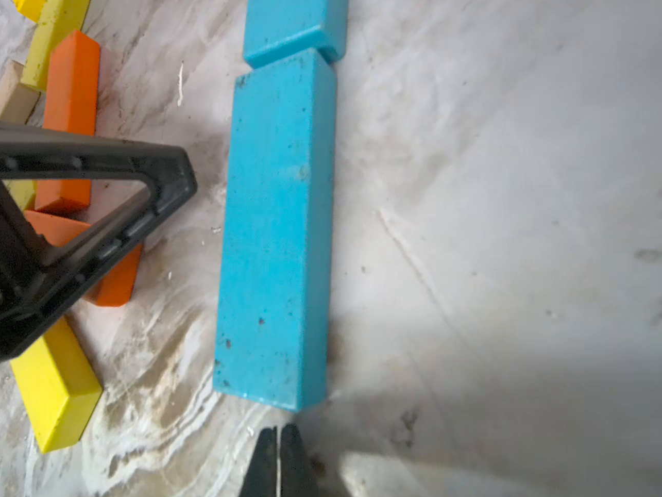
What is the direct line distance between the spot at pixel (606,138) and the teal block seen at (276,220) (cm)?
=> 7.2
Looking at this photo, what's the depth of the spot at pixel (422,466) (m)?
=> 0.083
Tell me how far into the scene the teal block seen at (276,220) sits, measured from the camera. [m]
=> 0.091
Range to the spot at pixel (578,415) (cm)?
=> 7.4
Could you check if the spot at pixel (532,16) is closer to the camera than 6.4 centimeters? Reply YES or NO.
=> NO.
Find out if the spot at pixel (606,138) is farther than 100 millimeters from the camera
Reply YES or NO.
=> NO.
